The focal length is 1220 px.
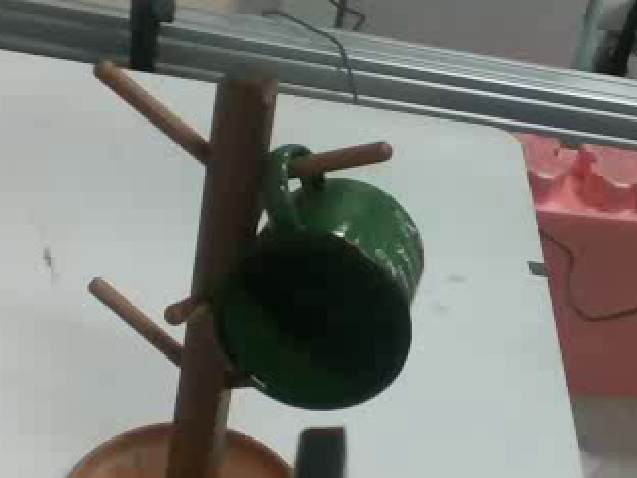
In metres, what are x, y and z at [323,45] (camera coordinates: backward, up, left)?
(-1.301, 0.206, -0.006)

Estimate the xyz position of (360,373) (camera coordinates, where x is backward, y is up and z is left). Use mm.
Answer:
(-561, -62, -19)

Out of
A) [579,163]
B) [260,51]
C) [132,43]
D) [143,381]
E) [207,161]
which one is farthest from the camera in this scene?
[579,163]

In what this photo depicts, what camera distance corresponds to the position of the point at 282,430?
79.9cm

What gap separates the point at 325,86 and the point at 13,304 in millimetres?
551

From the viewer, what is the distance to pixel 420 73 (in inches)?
51.54

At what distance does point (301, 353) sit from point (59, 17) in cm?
78.4

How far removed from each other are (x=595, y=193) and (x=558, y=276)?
0.409 ft

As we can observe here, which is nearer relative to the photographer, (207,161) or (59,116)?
(207,161)

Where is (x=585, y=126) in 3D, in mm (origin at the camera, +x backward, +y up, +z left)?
(-1342, 125, -295)

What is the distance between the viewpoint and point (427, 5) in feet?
4.881

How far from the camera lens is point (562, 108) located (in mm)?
1326

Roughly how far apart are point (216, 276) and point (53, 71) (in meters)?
0.583

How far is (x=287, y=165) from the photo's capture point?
53.4cm

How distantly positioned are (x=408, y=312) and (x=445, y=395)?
0.334 metres

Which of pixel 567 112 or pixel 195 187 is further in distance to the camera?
pixel 567 112

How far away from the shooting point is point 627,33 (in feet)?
6.859

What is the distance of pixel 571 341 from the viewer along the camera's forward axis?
163.1cm

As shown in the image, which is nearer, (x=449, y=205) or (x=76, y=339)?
(x=76, y=339)

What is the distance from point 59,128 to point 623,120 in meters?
0.631

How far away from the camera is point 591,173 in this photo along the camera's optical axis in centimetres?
149.9

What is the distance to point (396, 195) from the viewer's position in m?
1.030

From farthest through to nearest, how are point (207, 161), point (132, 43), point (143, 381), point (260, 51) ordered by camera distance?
point (260, 51)
point (132, 43)
point (143, 381)
point (207, 161)
